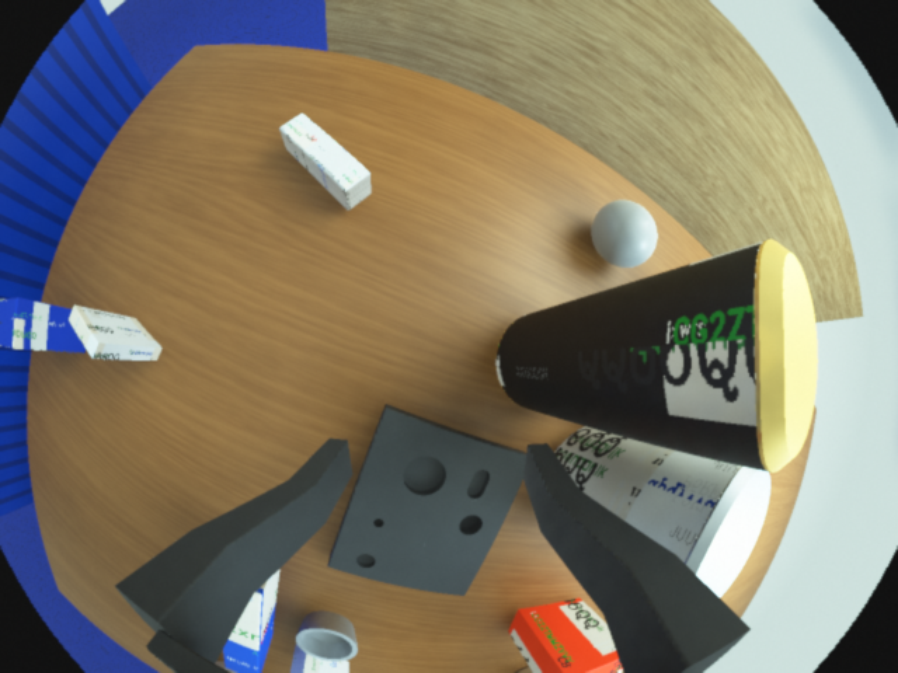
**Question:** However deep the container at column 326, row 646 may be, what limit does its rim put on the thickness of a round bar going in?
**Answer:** 31mm.

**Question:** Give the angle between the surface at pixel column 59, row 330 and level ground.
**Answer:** 90°.

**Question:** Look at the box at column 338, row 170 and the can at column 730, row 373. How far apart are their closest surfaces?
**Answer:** 102mm.

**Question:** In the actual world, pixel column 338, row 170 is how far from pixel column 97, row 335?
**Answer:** 139mm.

